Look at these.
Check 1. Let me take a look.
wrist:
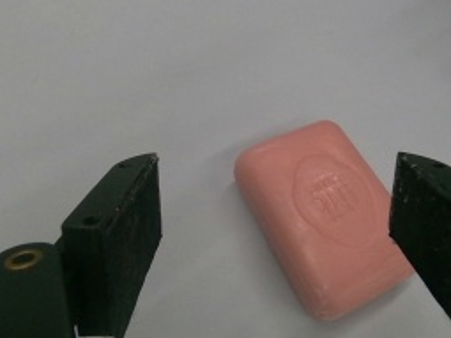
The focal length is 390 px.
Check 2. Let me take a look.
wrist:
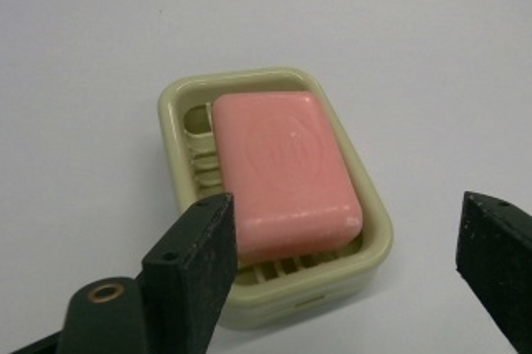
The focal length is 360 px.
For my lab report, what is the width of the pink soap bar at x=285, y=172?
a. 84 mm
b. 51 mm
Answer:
b.
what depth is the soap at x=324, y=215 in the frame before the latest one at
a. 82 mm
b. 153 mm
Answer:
b.
